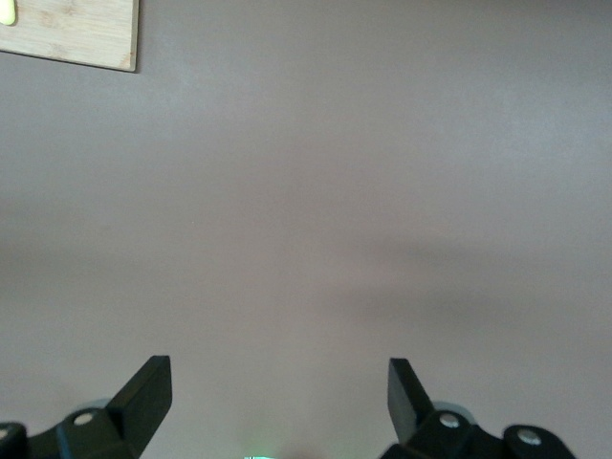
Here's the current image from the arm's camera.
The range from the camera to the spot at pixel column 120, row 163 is 54.1 cm.
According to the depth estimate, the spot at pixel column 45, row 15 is 48.7 cm from the camera.
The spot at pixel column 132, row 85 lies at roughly 51.7 cm from the camera.
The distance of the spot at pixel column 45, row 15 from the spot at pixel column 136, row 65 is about 12.4 cm.
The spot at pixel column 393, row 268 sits 58.0 cm from the camera.
